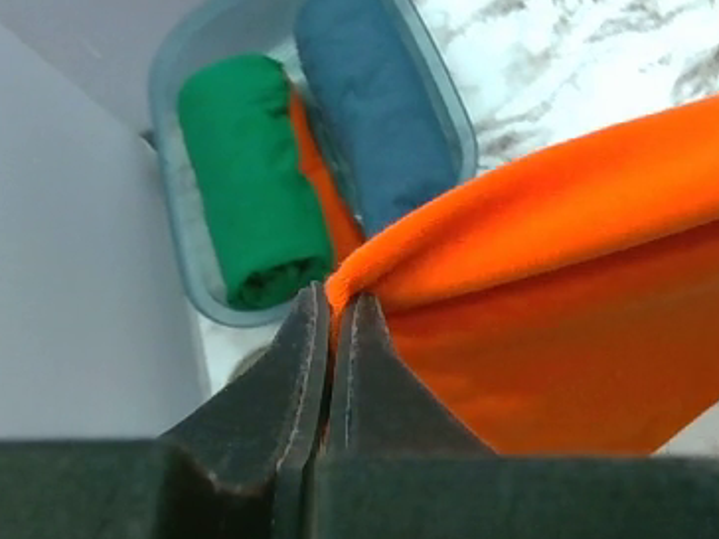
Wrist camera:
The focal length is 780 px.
Depth estimate for pixel column 688, row 0, please.
Answer: approx. 59.6 cm
Quick one: pixel column 172, row 387 or pixel column 253, row 312, which is farther out from the camera?
Answer: pixel column 172, row 387
How far does pixel column 678, row 127 lie from the point of view of this shot?
Answer: approx. 16.6 cm
what is distance between pixel column 253, row 312 and pixel column 678, row 127
Answer: approx. 42.5 cm
Please tell me whether pixel column 678, row 192 or pixel column 307, row 95 is farther from the camera.
Answer: pixel column 307, row 95
